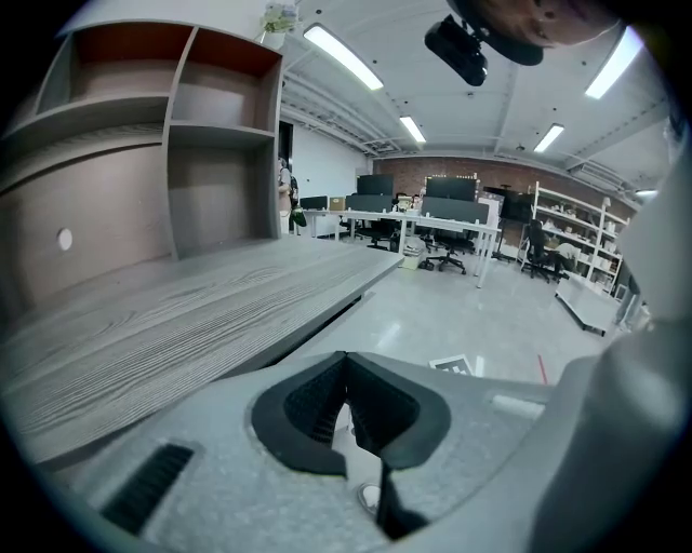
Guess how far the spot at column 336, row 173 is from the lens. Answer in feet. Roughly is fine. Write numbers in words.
Thirteen feet

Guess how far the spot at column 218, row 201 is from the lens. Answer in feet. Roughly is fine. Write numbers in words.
One foot

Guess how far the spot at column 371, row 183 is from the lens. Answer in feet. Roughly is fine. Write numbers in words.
Eight feet

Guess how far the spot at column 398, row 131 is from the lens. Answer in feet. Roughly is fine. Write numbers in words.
Eleven feet

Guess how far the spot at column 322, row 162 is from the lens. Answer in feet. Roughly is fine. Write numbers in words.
Twelve feet

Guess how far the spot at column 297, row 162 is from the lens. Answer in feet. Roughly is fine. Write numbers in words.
Ten feet

